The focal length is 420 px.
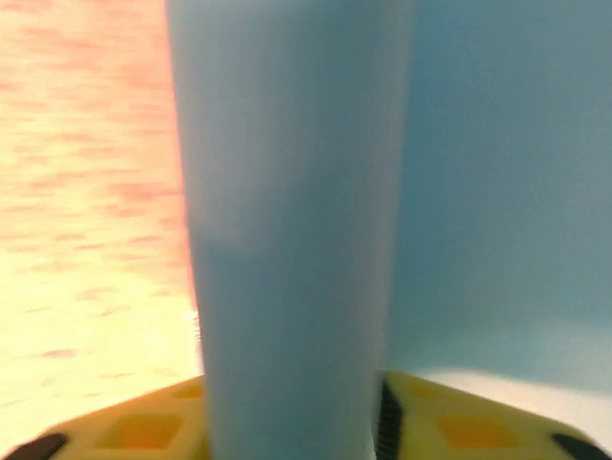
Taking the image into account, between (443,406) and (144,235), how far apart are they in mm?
86

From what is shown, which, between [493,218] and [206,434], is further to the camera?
[493,218]

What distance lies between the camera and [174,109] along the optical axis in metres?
0.10

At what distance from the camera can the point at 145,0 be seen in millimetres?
95

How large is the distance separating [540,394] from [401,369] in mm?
36

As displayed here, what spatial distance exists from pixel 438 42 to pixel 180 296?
91 millimetres

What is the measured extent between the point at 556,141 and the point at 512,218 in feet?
0.06

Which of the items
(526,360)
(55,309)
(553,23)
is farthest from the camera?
(55,309)

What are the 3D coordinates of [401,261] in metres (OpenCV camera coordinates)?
(0.024, 0.008, 0.106)

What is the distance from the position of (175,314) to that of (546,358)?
0.327 feet

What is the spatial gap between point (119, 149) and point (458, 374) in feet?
0.35

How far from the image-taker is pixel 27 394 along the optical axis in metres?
0.15

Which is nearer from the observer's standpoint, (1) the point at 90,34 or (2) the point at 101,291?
(1) the point at 90,34

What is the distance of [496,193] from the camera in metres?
0.10

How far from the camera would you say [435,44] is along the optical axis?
8.8 cm

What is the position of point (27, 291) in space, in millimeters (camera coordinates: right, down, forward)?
(-91, 20, 134)

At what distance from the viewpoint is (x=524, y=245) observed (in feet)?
0.32

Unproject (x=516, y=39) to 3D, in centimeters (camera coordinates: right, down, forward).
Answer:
(4.3, -3.9, 8.5)

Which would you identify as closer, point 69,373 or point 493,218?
point 493,218

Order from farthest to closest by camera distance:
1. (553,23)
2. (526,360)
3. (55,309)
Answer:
(55,309), (526,360), (553,23)

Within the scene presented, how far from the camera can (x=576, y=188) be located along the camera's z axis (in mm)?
92

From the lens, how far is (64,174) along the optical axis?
11.6 cm

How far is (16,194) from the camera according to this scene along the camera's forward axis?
123 millimetres
